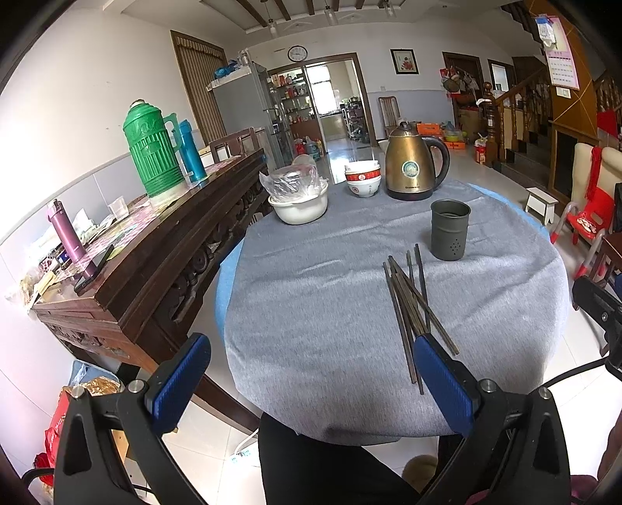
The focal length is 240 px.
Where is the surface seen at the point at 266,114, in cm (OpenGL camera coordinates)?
(-55.0, 191.2, -251.1)

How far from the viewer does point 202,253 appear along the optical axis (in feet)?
1.838

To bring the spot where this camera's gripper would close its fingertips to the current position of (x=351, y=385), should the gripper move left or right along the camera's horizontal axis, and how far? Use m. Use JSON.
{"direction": "right", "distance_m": 0.054}

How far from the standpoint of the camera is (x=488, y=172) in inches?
88.12

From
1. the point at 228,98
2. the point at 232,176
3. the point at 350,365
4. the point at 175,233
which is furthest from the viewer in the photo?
the point at 228,98

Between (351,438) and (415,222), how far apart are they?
0.504m

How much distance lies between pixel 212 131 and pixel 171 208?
2.532m

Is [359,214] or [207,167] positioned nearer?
[359,214]

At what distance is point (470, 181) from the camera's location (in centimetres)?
209.3

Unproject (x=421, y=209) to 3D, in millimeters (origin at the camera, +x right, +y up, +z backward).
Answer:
(313, 161, -606)

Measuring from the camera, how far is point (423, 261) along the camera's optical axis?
43.9cm

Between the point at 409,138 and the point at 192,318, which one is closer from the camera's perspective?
the point at 192,318

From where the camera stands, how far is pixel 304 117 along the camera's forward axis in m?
4.055

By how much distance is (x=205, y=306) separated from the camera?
0.553 meters

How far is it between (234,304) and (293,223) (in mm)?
319

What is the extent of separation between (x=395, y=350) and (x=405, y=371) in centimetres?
3.7

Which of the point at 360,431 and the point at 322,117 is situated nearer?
the point at 360,431

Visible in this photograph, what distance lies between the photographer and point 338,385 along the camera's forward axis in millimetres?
289

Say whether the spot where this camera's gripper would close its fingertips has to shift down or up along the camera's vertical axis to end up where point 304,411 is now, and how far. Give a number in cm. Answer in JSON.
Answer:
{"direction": "down", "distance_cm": 15.7}

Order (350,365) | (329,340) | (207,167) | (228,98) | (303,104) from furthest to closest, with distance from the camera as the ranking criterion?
1. (303,104)
2. (228,98)
3. (207,167)
4. (329,340)
5. (350,365)

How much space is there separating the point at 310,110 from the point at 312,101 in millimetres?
184

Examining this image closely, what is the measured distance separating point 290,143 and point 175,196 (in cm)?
350.9

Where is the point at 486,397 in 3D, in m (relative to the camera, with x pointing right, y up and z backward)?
(0.061, -0.045, -0.056)

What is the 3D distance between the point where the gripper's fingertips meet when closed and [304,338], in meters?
0.250

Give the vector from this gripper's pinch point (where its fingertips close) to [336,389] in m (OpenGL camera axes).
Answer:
(0.034, -0.128, -0.154)

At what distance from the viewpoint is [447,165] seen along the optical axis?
608 mm

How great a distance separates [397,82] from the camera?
3.344 m
